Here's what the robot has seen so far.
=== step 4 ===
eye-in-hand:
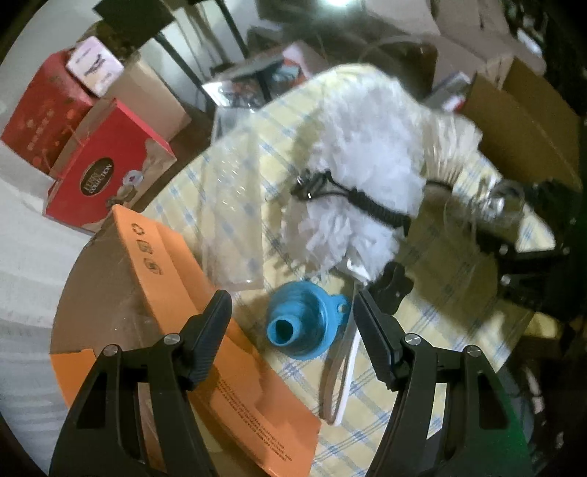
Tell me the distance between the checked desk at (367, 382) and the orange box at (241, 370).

10.3 cm

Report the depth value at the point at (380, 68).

35.7 cm

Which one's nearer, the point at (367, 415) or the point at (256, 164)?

the point at (367, 415)

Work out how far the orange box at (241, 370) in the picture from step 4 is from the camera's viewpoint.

13.3 cm

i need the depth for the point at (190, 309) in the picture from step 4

13.9 cm

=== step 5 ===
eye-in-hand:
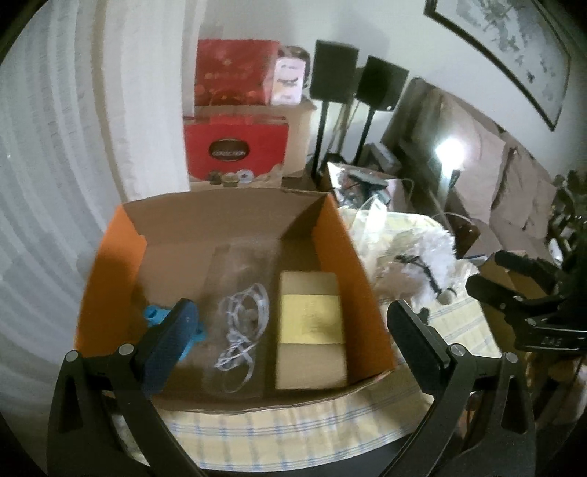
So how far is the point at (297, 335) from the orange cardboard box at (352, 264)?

9.7 cm

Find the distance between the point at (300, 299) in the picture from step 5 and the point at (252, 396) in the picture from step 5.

12.7 cm

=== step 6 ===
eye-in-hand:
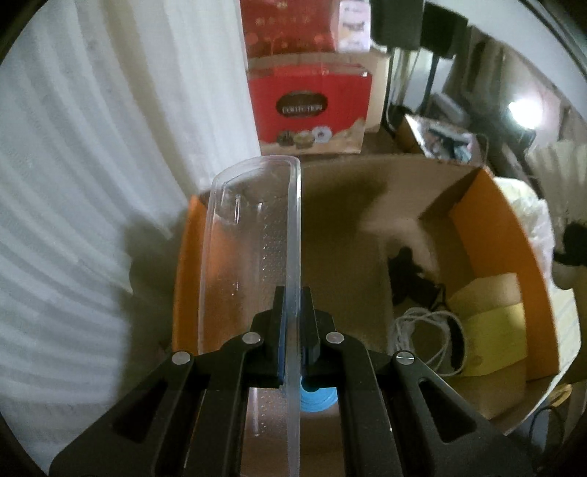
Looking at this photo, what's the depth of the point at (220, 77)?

25.1 cm

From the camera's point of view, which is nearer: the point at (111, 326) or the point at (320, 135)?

the point at (111, 326)

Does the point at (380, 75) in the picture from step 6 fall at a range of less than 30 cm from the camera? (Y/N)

N

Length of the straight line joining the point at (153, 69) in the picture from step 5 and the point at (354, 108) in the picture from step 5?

94.0 cm

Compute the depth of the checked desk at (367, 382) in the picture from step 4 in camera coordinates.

15.2 cm

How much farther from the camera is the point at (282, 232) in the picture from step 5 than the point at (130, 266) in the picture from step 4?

23.2 cm

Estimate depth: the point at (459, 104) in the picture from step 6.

66.6 cm

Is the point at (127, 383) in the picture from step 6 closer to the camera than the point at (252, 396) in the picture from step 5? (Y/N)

N

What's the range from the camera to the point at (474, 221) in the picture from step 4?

14.8 cm

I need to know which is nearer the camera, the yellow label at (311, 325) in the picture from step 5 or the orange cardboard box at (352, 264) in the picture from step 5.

the yellow label

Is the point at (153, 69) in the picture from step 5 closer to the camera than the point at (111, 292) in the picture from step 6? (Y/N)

N

